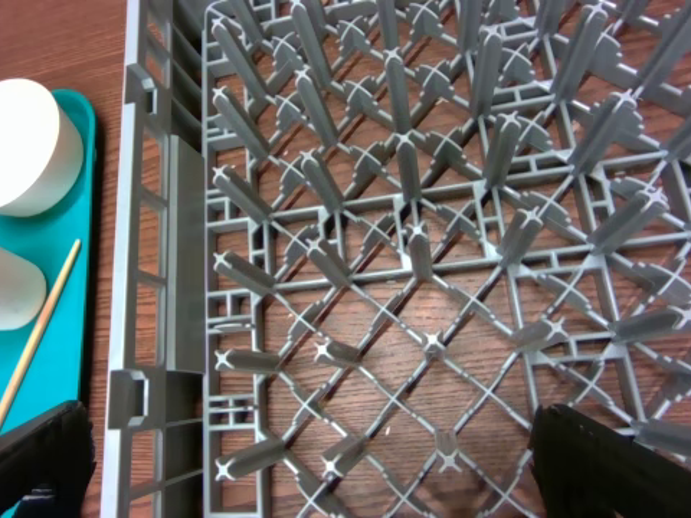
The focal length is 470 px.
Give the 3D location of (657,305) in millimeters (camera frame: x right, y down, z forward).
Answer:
(180, 27, 283)

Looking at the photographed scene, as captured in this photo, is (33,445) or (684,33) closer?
(33,445)

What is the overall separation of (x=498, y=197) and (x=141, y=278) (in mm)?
228

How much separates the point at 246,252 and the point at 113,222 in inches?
5.12

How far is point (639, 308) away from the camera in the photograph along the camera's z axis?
0.278 m

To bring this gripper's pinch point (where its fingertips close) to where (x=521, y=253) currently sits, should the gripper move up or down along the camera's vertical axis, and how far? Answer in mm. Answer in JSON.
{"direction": "up", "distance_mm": 37}

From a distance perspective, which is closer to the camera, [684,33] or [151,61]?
[684,33]

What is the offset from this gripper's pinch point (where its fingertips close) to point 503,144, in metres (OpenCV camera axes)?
(0.090, -0.095, 0.159)

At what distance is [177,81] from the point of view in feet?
1.123

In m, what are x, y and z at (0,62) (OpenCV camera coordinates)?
(-0.356, -0.203, 0.453)

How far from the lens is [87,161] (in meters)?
0.380

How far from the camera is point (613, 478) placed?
0.242 feet

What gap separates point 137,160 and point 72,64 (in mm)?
254

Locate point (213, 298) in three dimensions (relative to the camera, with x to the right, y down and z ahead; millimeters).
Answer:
(-94, 28, 326)

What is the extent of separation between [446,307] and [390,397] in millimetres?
68

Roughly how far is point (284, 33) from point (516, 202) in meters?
0.225

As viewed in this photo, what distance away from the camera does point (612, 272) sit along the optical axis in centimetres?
29.6

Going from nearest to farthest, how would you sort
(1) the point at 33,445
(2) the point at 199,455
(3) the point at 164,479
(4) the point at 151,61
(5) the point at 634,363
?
(1) the point at 33,445, (3) the point at 164,479, (5) the point at 634,363, (2) the point at 199,455, (4) the point at 151,61

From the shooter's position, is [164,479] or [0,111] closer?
[164,479]

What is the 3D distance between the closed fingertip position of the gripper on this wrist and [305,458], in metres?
0.228

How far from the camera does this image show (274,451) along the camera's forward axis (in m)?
0.272

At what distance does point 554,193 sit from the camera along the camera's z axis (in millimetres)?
300

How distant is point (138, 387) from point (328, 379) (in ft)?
0.383

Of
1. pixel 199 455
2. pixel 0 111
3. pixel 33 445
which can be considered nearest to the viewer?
pixel 33 445

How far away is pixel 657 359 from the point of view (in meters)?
0.271

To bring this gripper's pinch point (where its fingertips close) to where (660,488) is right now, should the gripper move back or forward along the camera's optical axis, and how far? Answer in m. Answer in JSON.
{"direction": "back", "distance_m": 0.029}

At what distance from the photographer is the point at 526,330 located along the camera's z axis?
0.255 meters
